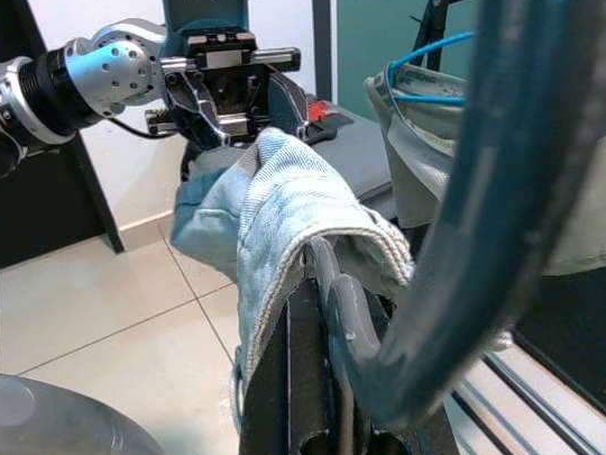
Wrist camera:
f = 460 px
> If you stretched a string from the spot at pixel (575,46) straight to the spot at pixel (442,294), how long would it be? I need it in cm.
4.0 cm
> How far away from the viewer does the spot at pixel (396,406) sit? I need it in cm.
6.4 cm
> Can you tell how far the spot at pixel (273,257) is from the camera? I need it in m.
0.109 m
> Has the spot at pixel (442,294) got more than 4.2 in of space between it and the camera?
no
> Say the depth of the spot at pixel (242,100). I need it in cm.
26.2 cm
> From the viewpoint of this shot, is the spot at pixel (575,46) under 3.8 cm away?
no
